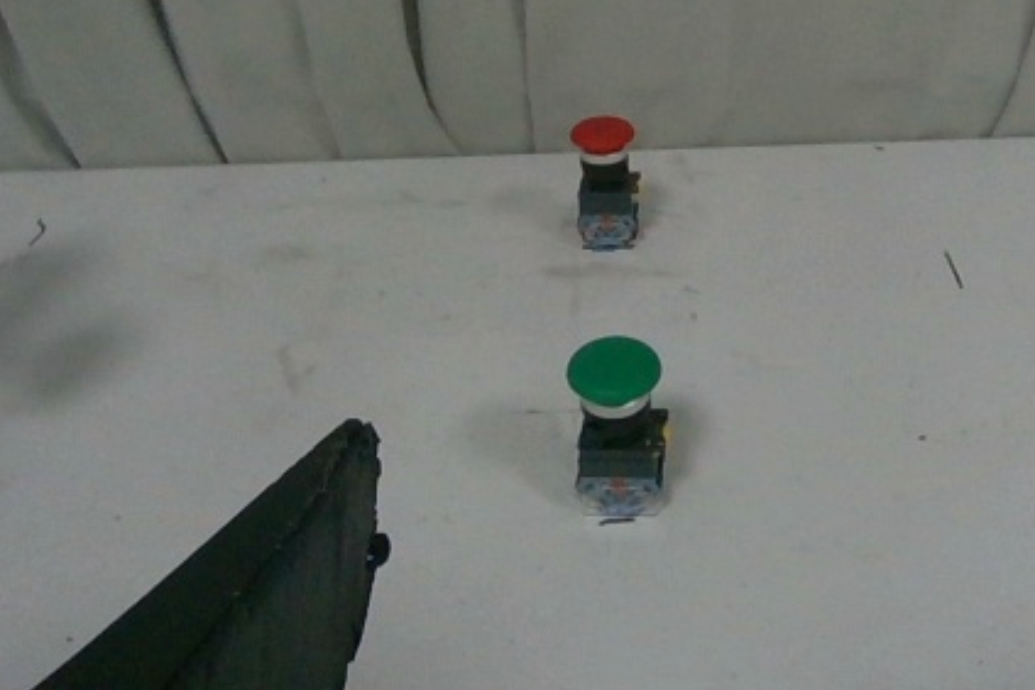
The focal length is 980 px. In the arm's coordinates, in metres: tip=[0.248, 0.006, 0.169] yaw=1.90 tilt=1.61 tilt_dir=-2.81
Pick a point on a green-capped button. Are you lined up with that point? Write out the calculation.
Green-capped button: at (612, 370)
Going straight down, the gripper lands: below the picture
Error right in the picture ≈ -0.034 m
Error up in the picture ≈ 0.238 m
Picture right, in the arm's axes = (cos(yaw), sin(yaw)) = (cos(1.90), sin(1.90)) = (-0.323, 0.946)
Picture up, in the arm's axes = (-sin(yaw), cos(yaw)) = (-0.946, -0.323)
Move = error right × picture right + error up × picture up = -0.034 × (-0.323, 0.946) + 0.238 × (-0.946, -0.323) = (-0.214, -0.109) m
New position = tip + move = (0.248, 0.006) + (-0.214, -0.109) = (0.034, -0.103) m
Length of the move = √((-0.214)² + (-0.109)²) = 0.240 m
Lined up (within 0.02 m)? 0.240 ≥ 0.02, so no
